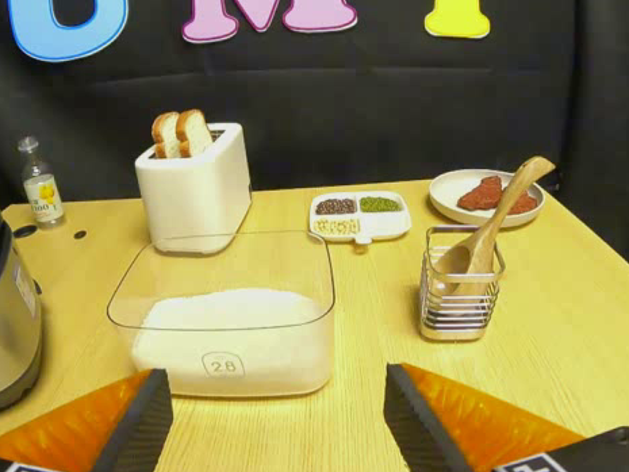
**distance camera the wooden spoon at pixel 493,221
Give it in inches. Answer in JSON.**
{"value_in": 17.1}

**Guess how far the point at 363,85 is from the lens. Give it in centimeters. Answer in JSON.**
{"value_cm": 86.5}

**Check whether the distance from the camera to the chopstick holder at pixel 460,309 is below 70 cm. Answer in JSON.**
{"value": true}

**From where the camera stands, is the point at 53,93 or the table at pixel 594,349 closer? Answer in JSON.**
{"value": "table at pixel 594,349"}

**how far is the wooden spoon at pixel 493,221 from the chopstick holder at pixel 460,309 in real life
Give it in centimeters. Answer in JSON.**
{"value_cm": 10.9}

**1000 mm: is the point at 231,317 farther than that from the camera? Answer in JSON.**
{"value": false}

